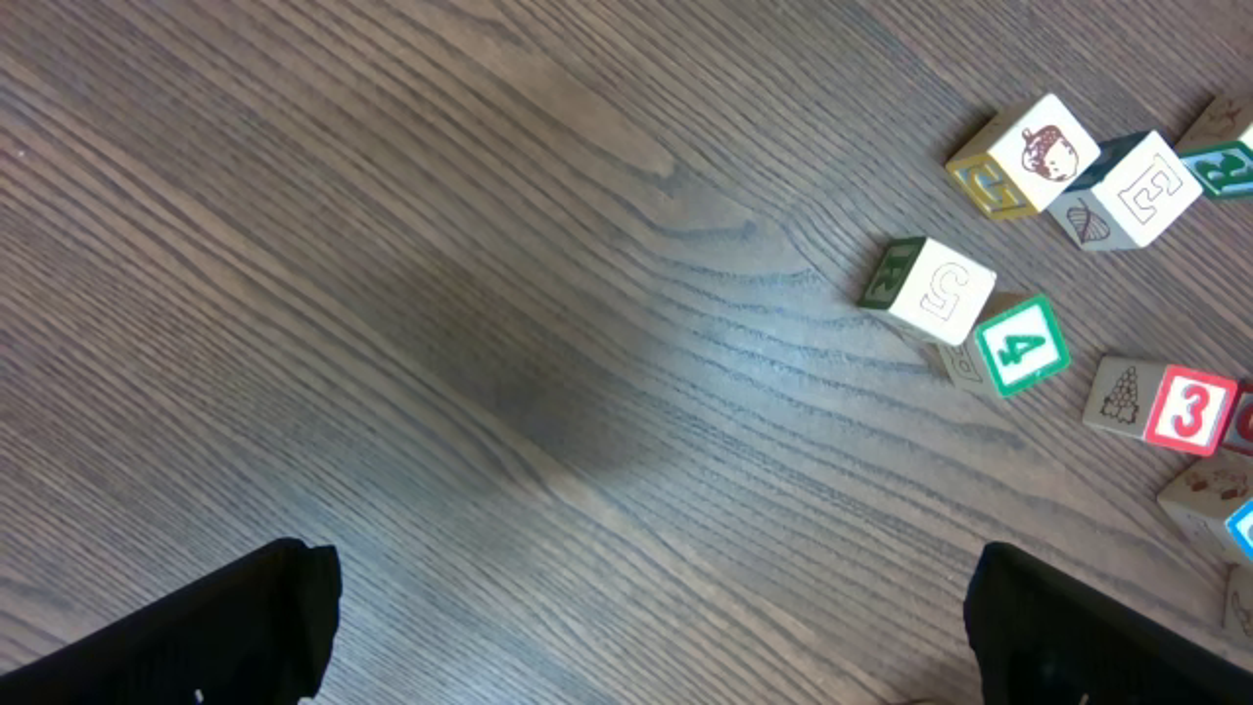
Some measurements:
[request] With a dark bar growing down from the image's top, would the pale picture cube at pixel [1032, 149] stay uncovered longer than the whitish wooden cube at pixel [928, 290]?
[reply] no
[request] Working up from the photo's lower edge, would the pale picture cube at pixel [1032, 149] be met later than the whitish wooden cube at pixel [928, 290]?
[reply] yes
